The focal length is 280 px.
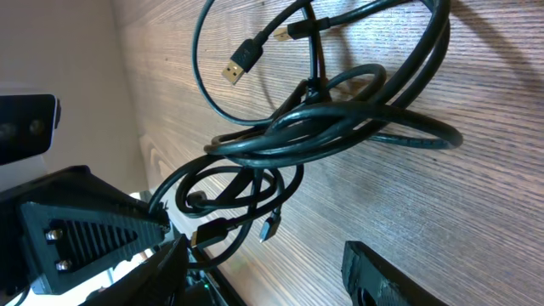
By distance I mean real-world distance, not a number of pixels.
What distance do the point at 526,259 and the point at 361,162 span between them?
4.03 inches

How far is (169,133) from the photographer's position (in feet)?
1.945

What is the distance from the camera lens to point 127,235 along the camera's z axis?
17.0 cm

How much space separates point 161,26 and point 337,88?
39.8cm

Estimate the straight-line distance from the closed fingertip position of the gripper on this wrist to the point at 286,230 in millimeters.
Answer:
225

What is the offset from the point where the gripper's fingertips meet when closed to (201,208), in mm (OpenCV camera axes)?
(-43, 1, 82)

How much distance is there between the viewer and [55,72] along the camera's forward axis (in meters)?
0.713

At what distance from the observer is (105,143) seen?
831mm

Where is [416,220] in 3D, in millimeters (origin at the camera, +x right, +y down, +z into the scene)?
(98, 45, 182)

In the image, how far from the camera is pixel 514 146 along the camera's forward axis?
131mm

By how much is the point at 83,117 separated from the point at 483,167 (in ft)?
2.979

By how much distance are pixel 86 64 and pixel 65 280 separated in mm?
757

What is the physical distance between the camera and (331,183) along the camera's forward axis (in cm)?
23.7

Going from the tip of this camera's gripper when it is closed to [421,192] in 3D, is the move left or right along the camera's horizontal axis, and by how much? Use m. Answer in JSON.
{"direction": "right", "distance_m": 0.097}

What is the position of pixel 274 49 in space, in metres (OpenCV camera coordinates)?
(0.005, -0.095, 0.254)

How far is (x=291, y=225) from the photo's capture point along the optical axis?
302 millimetres

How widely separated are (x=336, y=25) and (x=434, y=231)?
15.2 cm

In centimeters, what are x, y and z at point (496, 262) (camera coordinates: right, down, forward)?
(12.5, 6.0, 14.9)

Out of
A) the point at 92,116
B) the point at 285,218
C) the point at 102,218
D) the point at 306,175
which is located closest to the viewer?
the point at 102,218

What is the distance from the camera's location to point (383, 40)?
0.170m

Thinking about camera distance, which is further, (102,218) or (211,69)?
(211,69)

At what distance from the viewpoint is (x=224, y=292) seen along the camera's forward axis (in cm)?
49.7

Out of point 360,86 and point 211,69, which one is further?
point 211,69

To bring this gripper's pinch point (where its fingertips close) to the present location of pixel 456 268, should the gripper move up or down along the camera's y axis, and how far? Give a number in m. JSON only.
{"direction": "down", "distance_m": 0.036}

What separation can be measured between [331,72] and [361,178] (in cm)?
8.3

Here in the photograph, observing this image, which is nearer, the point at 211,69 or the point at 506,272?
the point at 506,272

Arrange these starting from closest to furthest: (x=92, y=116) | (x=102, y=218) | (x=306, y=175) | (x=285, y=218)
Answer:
(x=102, y=218), (x=306, y=175), (x=285, y=218), (x=92, y=116)
